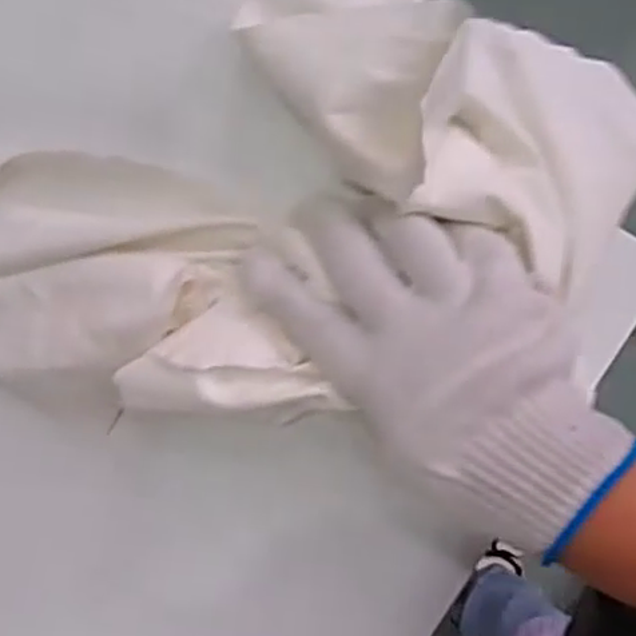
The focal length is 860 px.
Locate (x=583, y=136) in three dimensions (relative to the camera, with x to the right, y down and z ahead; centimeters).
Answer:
(11.1, -7.6, 35.8)

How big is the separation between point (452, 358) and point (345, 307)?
0.167 feet

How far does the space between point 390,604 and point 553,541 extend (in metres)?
0.108

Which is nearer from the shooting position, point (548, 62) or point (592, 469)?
point (592, 469)

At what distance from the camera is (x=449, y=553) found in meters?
0.389

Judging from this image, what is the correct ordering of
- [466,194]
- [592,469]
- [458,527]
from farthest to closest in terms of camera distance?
[458,527], [466,194], [592,469]

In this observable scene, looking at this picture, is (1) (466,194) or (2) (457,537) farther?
(2) (457,537)

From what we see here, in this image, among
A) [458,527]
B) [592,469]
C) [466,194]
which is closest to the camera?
[592,469]

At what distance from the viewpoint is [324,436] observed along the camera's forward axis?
0.398 meters

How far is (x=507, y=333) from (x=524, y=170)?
73mm

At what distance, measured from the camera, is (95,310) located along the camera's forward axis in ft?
1.270

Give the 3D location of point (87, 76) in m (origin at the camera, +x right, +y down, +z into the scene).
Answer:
(-0.109, -0.114, 0.404)

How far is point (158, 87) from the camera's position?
1.293 ft

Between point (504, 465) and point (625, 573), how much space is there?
2.18 inches

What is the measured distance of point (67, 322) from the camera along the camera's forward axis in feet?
1.295

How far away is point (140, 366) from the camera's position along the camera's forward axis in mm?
369

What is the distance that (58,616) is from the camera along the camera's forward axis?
0.430 metres

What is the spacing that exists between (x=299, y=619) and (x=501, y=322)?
0.567ft

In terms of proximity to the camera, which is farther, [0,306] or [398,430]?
[0,306]

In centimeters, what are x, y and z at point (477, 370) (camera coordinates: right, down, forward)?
(6.0, 2.0, 32.5)

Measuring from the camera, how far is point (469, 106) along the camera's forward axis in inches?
14.24

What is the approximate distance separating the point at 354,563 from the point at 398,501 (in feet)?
0.116

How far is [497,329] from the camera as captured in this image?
0.331m
